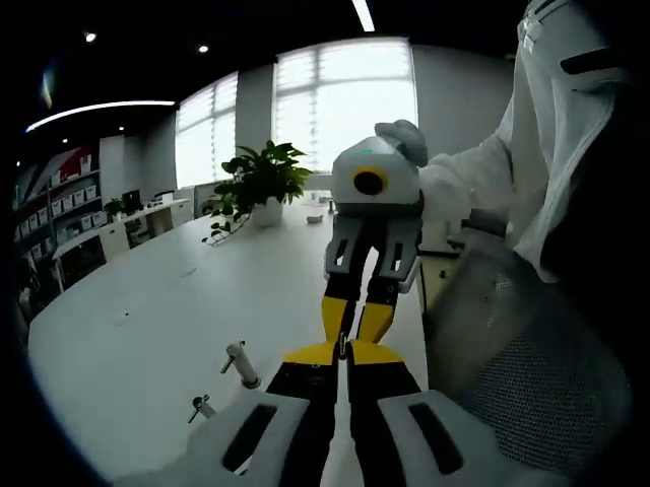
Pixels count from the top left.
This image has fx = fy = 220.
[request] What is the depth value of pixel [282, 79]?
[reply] Measured from the camera, pixel [282, 79] is 6.9 feet away.
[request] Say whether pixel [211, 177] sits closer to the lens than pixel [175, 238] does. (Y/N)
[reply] N
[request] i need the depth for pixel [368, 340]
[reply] The range from the camera to pixel [368, 340] is 0.5 feet.
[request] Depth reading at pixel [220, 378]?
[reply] Pixel [220, 378] has a depth from the camera of 0.7 feet.
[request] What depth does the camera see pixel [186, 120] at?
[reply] The camera's distance to pixel [186, 120] comes out to 8.8 feet.
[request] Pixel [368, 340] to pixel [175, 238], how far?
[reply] The straight-line distance between pixel [368, 340] and pixel [175, 238] is 3.2 feet.
